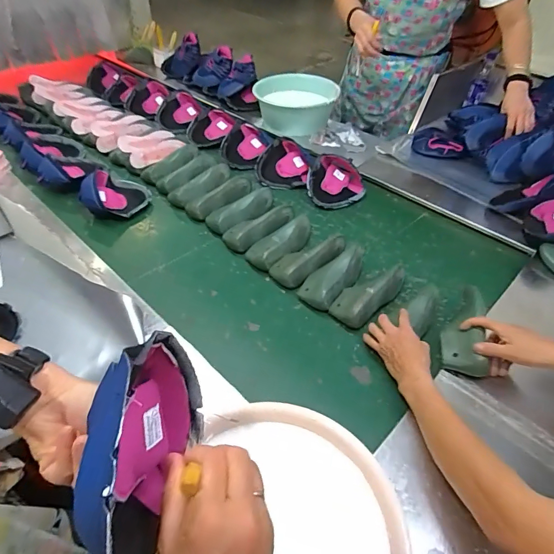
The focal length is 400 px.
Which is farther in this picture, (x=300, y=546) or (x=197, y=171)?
(x=197, y=171)

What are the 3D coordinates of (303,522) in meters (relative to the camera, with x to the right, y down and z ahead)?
(0.032, 0.299, 0.484)

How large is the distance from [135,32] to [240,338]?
1.990 m

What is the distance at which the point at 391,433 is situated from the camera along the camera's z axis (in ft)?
2.161

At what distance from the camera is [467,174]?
1.272m

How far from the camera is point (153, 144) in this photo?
1294 mm

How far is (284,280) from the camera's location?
931 millimetres

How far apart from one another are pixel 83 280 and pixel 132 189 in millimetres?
451

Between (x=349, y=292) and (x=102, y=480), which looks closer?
(x=102, y=480)

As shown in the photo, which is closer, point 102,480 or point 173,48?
point 102,480

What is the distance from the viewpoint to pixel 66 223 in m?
1.087

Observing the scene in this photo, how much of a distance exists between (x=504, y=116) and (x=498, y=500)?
42.53 inches

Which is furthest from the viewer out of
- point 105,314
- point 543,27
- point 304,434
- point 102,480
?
point 543,27

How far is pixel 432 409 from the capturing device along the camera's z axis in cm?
60.9

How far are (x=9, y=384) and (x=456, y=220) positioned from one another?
111.8 cm

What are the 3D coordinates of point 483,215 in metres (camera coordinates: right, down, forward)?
(0.584, -0.174, 1.127)

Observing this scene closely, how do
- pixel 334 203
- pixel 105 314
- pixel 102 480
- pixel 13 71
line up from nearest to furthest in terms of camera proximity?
pixel 102 480 → pixel 105 314 → pixel 334 203 → pixel 13 71

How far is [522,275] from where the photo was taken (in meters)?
1.016

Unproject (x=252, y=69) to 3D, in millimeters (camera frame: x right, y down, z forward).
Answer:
(-103, -862, 1657)

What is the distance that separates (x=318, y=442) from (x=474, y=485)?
0.644 feet

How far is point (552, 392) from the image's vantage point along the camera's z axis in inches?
31.06

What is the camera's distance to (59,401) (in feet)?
1.157

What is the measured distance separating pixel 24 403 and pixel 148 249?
2.501 ft
